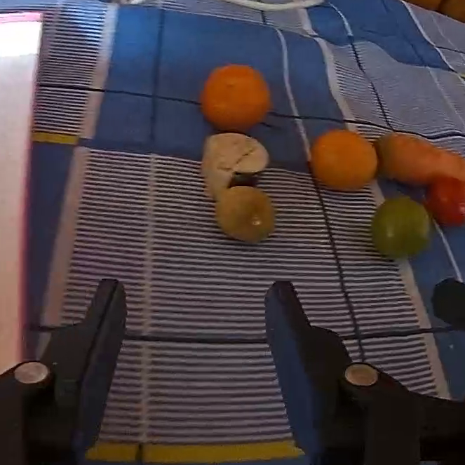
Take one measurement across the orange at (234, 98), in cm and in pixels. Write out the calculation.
Real size: about 4.0 cm
Endpoints: (200, 98), (270, 98)
Apparent size = 270 - 200 = 70 px
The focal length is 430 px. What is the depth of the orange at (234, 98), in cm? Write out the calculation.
Distance = focal length * real size / apparent size = 430 * 4.0 / 70 = 24.6 cm
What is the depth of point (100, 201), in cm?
20.3
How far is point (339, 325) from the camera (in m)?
0.176
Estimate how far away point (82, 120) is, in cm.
24.0
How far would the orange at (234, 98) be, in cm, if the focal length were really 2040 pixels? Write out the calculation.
Distance = focal length * real size / apparent size = 2040 * 4.0 / 70 = 116.6 cm
